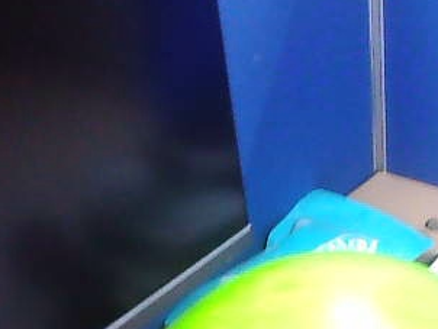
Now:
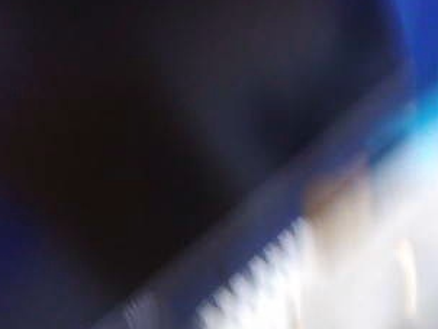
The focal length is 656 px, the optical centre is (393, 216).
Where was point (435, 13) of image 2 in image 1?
[274, 168]
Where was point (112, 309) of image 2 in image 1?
out of view
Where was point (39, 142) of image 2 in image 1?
out of view
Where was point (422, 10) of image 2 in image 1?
[260, 162]
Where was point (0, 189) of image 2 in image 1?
out of view
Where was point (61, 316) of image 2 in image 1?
out of view
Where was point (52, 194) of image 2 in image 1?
out of view
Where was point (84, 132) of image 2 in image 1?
out of view
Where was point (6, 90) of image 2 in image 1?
out of view
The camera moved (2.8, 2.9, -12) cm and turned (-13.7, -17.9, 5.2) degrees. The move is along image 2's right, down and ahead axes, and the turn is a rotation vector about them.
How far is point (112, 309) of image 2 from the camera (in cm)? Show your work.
Same point in image 1: out of view, so can't triangulate
Depth ≈ 44.0 cm
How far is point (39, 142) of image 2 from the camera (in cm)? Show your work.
Same point in image 1: out of view, so can't triangulate
Depth ≈ 37.1 cm
